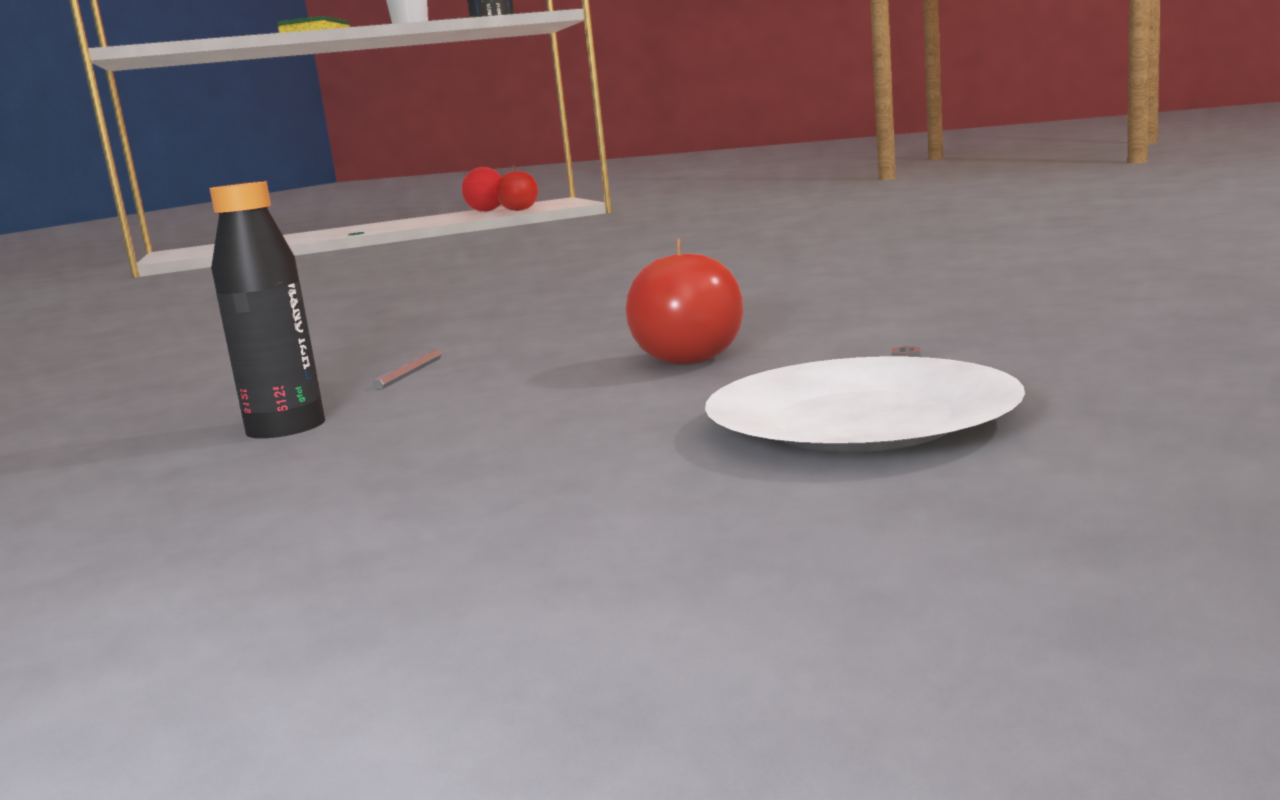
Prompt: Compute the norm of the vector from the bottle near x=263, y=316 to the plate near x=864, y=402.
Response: 32.7 cm.

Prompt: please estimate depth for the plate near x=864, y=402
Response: 54.5 cm.

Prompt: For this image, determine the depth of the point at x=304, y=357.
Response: 61.7 cm.

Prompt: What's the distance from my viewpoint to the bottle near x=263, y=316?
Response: 59.8 cm.

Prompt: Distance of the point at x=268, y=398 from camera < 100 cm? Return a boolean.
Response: True

